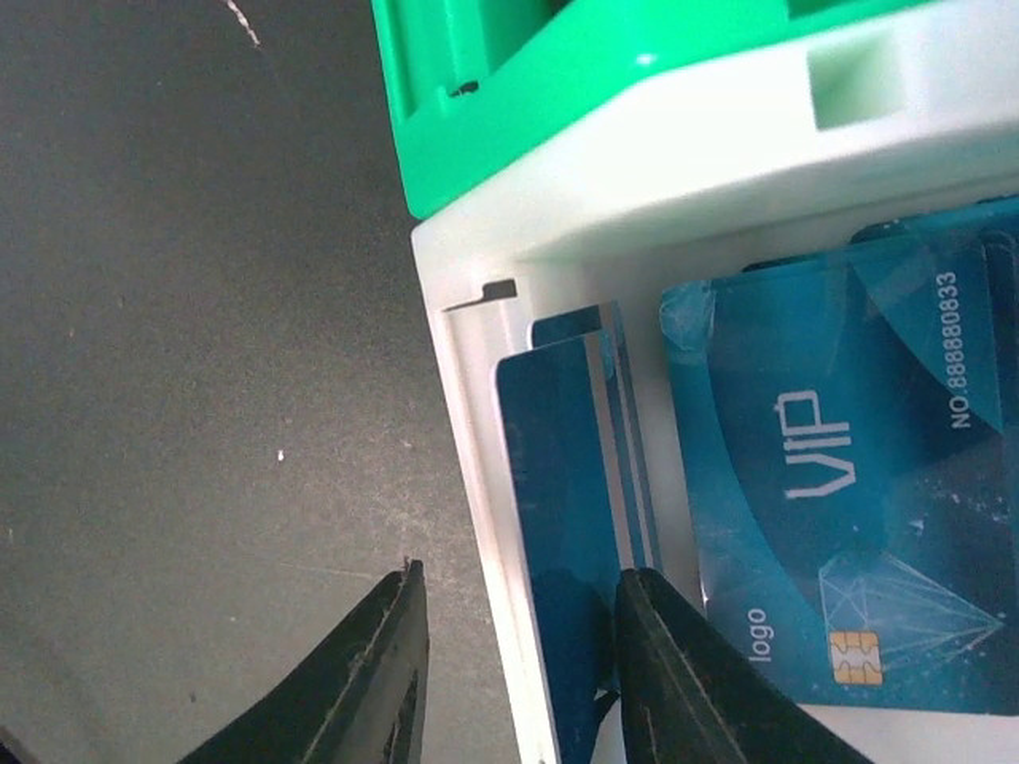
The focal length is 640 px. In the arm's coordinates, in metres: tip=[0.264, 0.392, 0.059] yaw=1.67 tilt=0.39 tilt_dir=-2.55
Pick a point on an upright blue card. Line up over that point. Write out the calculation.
Upright blue card: at (559, 541)
Going straight down, the gripper lands at: (541, 604)
Offset right in the image ≈ 0.004 m
Offset up in the image ≈ 0.012 m
Image right, in the arm's axes = (cos(yaw), sin(yaw)) = (cos(1.67), sin(1.67)) = (-0.099, 0.995)
Image up, in the arm's axes = (-sin(yaw), cos(yaw)) = (-0.995, -0.099)
Move = offset right × image right + offset up × image up = 0.004 × (-0.099, 0.995) + 0.012 × (-0.995, -0.099) = (-0.012, 0.003) m
Target = tip + move = (0.264, 0.392) + (-0.012, 0.003) = (0.252, 0.395) m
Length of the move = √((-0.012)² + 0.003²) = 0.012 m
Already lined up (within 0.02 m)? 0.012 < 0.02, so yes
